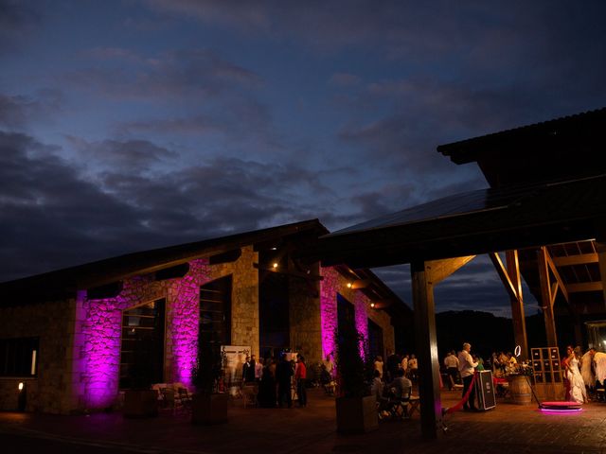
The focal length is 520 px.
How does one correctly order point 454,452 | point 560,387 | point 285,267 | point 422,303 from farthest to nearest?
1. point 285,267
2. point 560,387
3. point 422,303
4. point 454,452

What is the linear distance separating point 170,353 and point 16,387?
4.01 meters

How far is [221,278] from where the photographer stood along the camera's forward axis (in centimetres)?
1781

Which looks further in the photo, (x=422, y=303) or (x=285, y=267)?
(x=285, y=267)

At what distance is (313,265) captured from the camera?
21.2 m

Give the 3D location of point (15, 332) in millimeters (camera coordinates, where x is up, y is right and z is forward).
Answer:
(-2897, -7885, 14367)

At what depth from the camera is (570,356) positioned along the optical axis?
12031mm

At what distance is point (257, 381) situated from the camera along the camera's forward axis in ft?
53.1

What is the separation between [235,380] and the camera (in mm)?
16891

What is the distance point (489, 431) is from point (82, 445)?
20.9 ft

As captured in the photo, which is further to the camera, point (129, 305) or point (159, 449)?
point (129, 305)

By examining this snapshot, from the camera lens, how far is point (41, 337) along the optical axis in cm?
1345

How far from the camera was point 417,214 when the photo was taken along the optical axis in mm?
8508

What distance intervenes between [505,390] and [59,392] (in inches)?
456

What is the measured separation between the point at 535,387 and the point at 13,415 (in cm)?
1269

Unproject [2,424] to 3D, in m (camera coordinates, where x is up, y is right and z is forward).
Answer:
(-4.10, -6.24, 10.87)

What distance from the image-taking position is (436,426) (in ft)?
26.0

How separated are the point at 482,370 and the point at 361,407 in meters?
4.49

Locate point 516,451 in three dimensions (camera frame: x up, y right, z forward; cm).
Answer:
(-288, 273, 670)

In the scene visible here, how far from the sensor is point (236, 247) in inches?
662

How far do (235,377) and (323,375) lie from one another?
11.2 ft

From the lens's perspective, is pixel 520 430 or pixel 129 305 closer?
pixel 520 430

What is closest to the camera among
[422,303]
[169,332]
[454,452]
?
[454,452]
